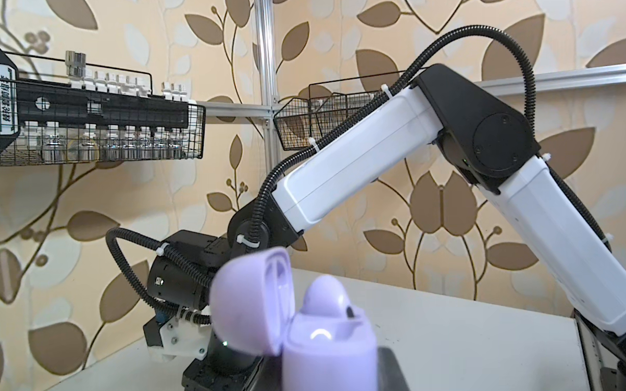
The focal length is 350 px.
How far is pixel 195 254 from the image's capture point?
0.379 m

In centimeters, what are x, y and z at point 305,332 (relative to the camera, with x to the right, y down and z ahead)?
(-0.1, 2.7, 7.6)

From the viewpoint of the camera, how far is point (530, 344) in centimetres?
56.2

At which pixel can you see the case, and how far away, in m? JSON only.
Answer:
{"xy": [330, 377], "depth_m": 0.067}

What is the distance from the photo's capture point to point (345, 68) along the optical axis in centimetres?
86.3

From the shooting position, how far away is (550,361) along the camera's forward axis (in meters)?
0.522

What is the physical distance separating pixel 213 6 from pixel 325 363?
0.929m

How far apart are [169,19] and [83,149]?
1.315ft

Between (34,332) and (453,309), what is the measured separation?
0.715m

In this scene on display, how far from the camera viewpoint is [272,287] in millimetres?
83

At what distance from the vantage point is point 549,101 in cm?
64.0

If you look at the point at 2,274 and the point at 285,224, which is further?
the point at 2,274

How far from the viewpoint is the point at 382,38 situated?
798 mm

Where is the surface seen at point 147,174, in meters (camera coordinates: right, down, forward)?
(-0.331, -0.042, 0.721)

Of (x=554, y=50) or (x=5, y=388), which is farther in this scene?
(x=554, y=50)

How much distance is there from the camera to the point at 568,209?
1.092 ft

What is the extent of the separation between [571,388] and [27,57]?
0.902 meters

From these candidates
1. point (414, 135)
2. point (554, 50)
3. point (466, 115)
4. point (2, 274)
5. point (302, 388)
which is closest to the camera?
point (302, 388)
